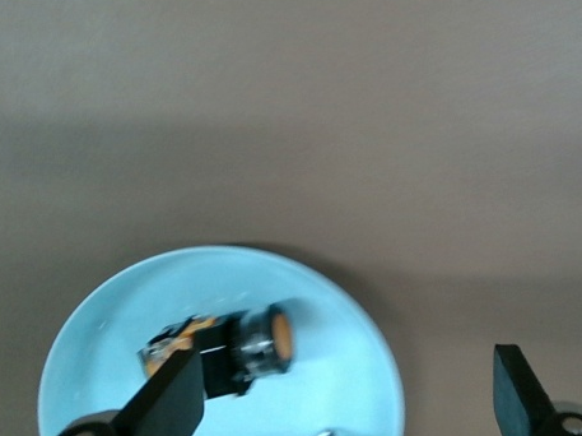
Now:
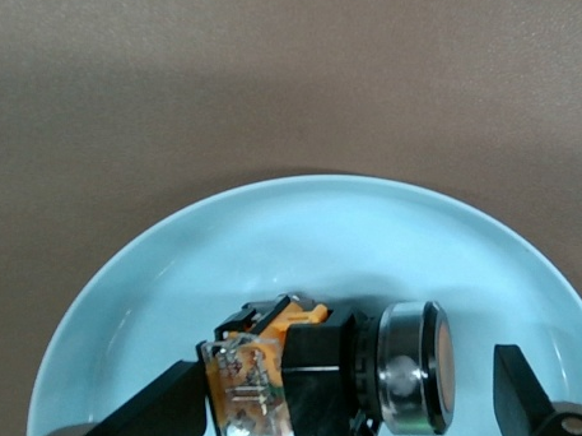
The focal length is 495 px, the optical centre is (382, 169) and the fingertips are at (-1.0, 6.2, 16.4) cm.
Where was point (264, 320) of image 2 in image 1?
[177, 331]
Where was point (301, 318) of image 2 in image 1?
[200, 325]
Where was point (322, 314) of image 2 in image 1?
[212, 321]
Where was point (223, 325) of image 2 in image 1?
[152, 339]
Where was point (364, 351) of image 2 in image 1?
[235, 336]
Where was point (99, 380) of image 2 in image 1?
[81, 376]
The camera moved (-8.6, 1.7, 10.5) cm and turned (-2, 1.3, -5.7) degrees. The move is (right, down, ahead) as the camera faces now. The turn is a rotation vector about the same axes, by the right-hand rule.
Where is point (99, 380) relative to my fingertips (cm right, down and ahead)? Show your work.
Same point in image 1: (81, 376)
Lens distortion: small
Corrected for the turn = (81, 376) rotated by (2, -1.3, 5.7) degrees = (51, 328)
Shift in y = 328 − 380 = -52 px
Pixels from centre = 328 − 169 = 159 px
Depth = (focal length × move down − pixels from centre × move ahead) / shift = (495 × 1.7 − 159 × 10.5) / (-52) = (841.5 − 1669.5) / (-52) = -828 / (-52) = 15.9 cm
Right of the camera = (x − centre x) × depth / focal length = (99 − 382) × 15.9 / 495 = -9.1 cm
Down from the camera = (y − centre y) × depth / focal length = (380 − 169) × 15.9 / 495 = 6.8 cm
From the fingertips = (right, down, depth) − fingertips = (-9.1, 6.8, 15.9) − (-1.0, 6.2, 16.4) = (-8.1, 0.6, -0.5) cm
Is that point where the fingertips would close? no
